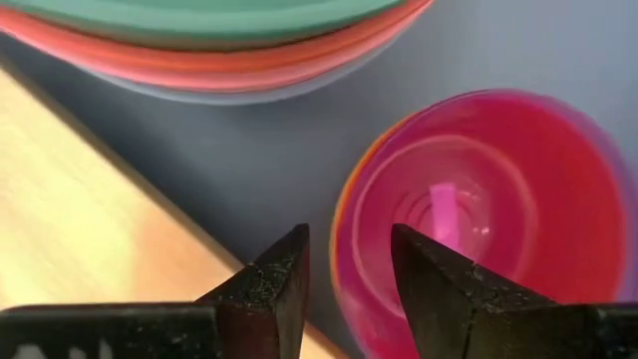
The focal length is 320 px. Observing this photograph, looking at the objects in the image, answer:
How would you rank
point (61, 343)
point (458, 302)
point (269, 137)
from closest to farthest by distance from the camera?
point (61, 343), point (458, 302), point (269, 137)

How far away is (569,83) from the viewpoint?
0.600 feet

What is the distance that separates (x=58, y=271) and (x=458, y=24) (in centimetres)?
21.5

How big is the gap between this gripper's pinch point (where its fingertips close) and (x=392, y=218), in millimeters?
30

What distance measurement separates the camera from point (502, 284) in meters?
0.07

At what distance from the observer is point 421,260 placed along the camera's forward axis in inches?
3.20

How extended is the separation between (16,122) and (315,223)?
0.405ft

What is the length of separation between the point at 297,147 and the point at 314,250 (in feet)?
0.18

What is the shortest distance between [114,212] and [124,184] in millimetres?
11

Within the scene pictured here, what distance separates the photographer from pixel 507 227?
134 mm

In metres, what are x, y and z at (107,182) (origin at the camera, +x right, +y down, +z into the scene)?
(-0.075, 0.000, 0.111)

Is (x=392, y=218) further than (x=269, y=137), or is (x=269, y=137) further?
(x=269, y=137)

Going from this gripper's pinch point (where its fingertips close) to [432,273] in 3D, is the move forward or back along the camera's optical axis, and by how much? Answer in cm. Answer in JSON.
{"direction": "back", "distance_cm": 3.4}

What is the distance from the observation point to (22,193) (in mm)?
109

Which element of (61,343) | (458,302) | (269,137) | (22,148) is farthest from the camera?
(269,137)

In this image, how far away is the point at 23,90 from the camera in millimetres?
109

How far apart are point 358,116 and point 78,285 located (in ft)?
0.46

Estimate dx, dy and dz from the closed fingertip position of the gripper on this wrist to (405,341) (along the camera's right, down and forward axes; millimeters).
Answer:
(23, 43, 16)

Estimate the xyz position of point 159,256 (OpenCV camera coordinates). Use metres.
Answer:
(-0.058, 0.026, 0.114)

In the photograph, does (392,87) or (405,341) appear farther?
(392,87)

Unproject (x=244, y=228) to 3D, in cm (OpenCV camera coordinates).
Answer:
(-3.9, 2.3, 16.3)

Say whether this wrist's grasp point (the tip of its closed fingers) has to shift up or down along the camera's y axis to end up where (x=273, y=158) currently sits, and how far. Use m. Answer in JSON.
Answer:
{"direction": "up", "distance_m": 0.032}

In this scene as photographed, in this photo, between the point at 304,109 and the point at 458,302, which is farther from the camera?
the point at 304,109

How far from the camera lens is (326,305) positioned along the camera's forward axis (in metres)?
0.16

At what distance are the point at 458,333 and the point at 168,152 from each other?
14.8 centimetres

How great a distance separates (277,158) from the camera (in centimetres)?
16.8

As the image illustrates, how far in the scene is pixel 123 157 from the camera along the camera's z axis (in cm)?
15.6
